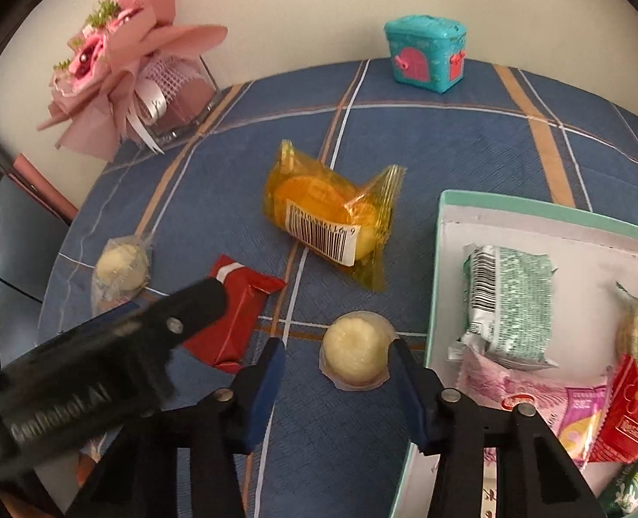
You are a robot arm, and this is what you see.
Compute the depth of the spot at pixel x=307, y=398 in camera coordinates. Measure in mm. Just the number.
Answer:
142
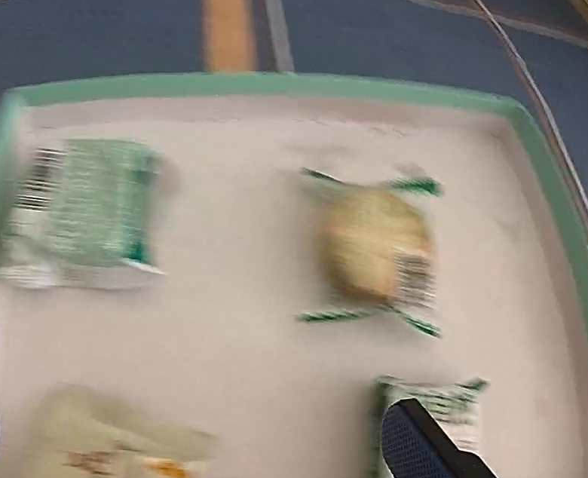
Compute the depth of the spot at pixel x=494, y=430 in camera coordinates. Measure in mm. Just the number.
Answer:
186
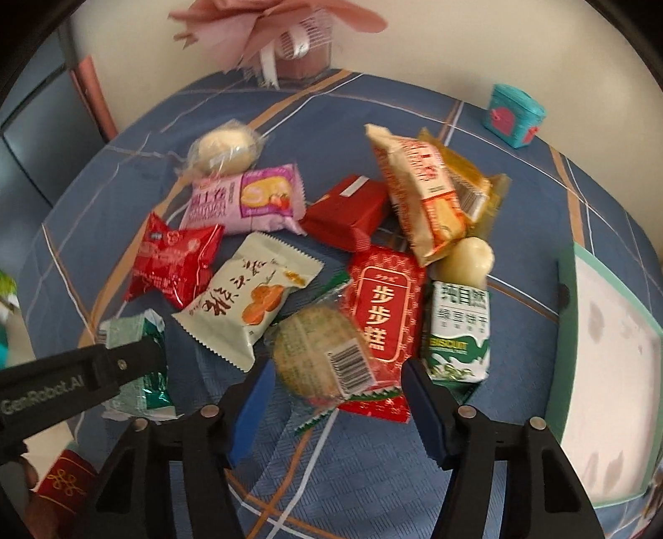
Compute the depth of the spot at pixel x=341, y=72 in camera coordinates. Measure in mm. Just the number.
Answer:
403
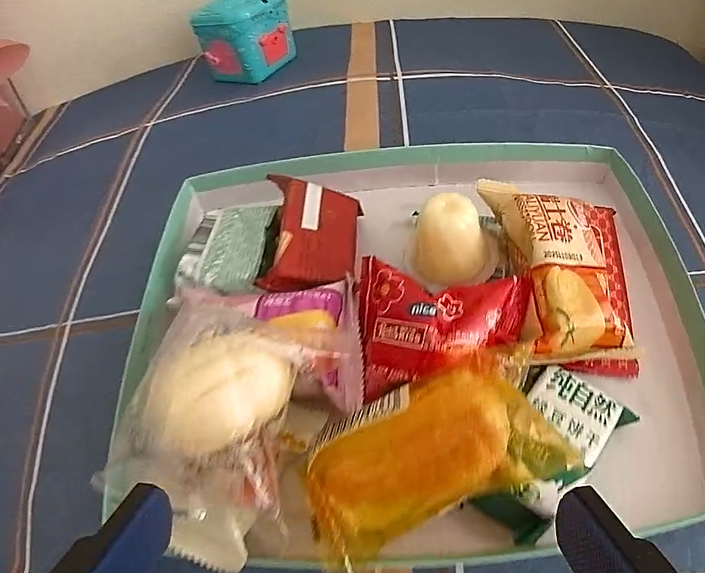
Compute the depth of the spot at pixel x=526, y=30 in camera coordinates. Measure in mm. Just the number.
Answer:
441
